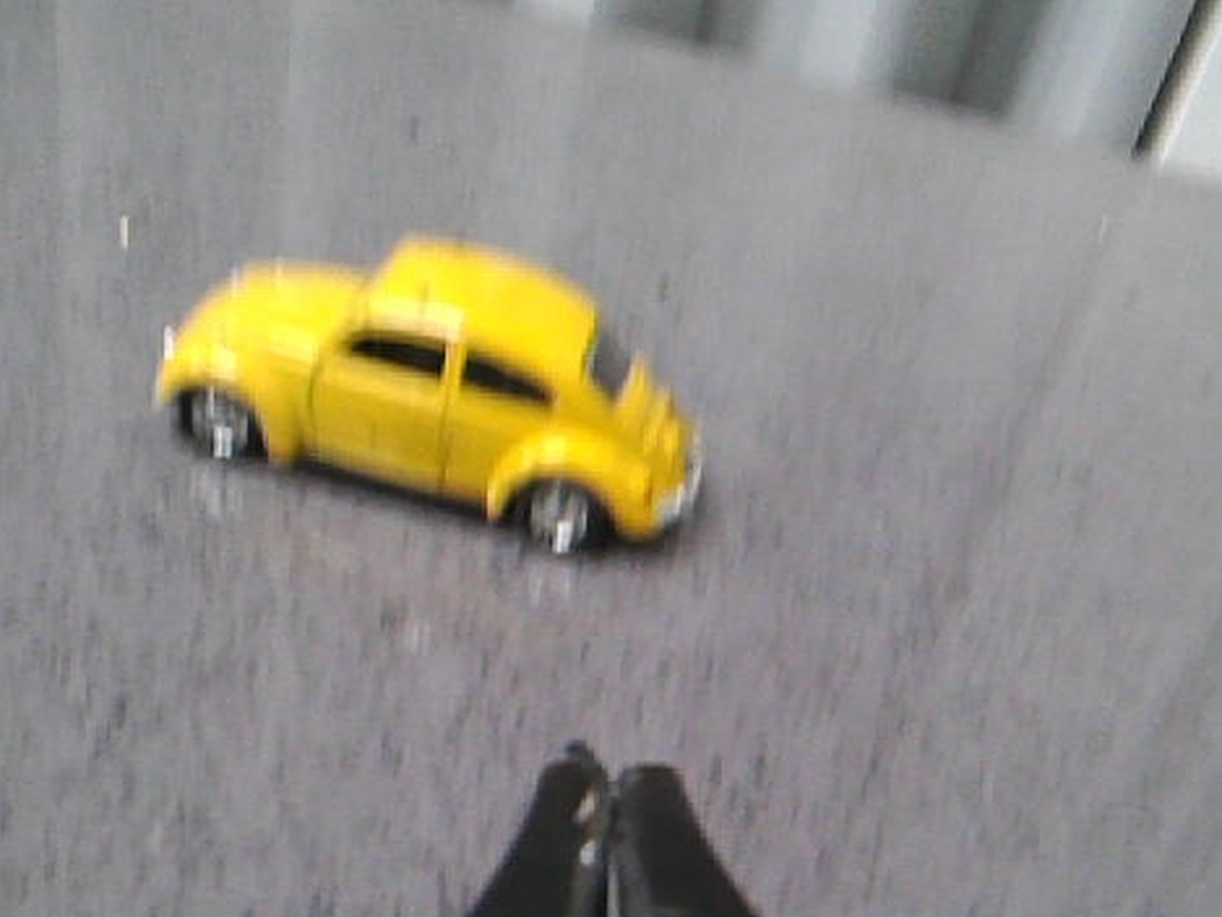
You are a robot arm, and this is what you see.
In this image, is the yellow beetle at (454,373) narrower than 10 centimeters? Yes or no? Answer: Yes
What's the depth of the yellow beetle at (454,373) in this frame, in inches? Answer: Approx. 10 inches
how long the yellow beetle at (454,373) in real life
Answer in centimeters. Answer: Approx. 11 centimeters
